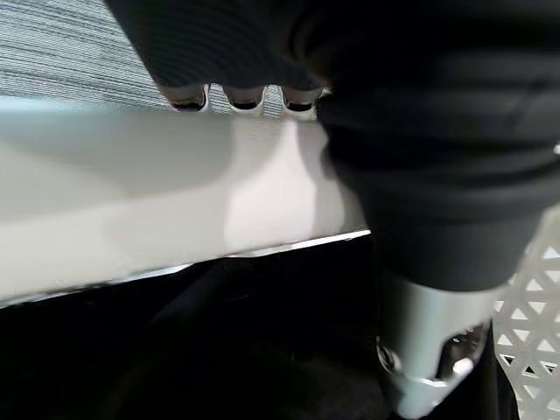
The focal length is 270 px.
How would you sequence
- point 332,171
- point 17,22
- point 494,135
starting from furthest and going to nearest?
point 17,22 > point 332,171 > point 494,135

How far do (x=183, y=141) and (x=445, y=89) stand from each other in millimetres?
42

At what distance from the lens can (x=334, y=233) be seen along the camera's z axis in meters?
0.067

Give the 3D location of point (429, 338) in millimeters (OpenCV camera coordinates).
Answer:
(31, 24, 60)

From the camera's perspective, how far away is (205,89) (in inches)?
4.30

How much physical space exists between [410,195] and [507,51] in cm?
2.2

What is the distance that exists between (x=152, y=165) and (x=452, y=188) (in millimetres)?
49

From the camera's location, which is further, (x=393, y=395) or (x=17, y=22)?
(x=17, y=22)

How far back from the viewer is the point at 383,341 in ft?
0.230

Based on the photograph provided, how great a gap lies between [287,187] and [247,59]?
31 millimetres

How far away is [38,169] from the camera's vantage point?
0.137ft

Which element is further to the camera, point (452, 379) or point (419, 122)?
point (452, 379)

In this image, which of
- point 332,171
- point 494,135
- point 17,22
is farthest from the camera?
point 17,22

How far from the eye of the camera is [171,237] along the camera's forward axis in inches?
2.03

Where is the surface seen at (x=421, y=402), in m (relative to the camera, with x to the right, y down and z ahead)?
(0.034, 0.045, 0.070)

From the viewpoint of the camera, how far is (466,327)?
5.7cm

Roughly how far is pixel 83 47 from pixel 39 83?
0.110 m

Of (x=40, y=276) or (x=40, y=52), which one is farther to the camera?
(x=40, y=52)

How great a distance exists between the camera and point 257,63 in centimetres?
6.1

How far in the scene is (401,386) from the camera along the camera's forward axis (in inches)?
2.75

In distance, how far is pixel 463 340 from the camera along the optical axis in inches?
2.37

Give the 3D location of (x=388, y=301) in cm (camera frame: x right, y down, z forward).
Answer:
(2.3, 1.7, 6.4)

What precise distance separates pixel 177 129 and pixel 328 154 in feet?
0.097
